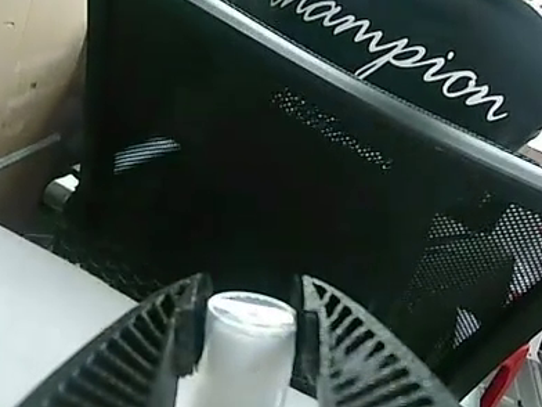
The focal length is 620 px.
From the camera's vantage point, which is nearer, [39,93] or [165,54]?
[165,54]

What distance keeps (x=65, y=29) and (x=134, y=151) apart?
3.076 ft

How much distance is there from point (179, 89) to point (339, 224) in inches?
6.57

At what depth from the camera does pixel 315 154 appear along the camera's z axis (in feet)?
1.56

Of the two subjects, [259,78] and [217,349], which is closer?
[217,349]

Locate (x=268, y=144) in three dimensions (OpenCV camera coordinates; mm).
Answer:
(-2, -46, 487)

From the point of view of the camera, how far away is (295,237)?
1.722ft

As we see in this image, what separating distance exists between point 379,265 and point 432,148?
126mm

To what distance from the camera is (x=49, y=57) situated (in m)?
1.35

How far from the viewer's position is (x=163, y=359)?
0.10m

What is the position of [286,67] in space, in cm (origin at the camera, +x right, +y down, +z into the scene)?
(1.1, -9.3, 42.4)

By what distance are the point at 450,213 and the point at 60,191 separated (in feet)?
1.43

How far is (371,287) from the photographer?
52.7cm

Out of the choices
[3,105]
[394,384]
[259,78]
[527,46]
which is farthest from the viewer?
[3,105]

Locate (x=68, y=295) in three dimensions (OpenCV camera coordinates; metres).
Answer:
(-0.126, 0.057, 0.388)

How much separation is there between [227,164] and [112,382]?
1.386 feet

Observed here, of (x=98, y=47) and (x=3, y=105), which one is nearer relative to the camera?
(x=98, y=47)

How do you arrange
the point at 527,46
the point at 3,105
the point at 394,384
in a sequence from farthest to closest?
the point at 3,105
the point at 527,46
the point at 394,384

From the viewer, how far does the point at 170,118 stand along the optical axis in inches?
19.91

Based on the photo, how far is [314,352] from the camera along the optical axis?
0.389ft

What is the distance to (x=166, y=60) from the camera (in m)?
0.47

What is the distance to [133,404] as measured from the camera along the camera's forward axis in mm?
91

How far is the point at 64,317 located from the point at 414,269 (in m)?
0.28
